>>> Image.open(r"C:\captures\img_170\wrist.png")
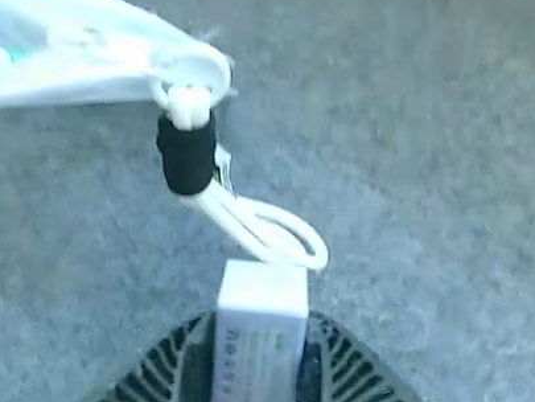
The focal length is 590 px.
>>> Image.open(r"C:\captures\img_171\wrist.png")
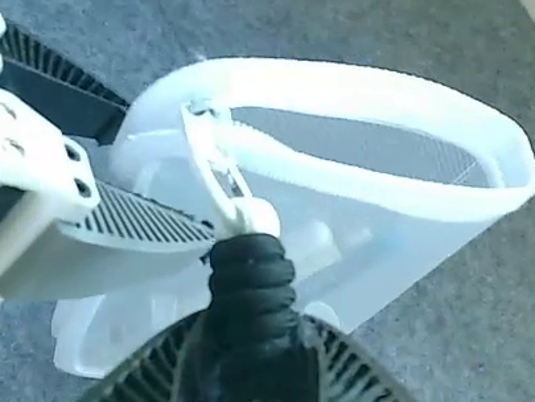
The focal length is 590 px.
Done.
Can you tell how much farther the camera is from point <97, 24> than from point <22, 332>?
3.1 in
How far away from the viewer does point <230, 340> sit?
4.7 in
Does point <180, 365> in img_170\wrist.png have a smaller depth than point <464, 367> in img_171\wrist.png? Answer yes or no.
yes
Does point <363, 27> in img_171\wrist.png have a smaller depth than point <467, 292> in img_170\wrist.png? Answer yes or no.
no
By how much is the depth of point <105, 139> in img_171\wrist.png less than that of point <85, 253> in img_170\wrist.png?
3.5 in
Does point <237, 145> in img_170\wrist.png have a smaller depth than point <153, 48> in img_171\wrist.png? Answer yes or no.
yes
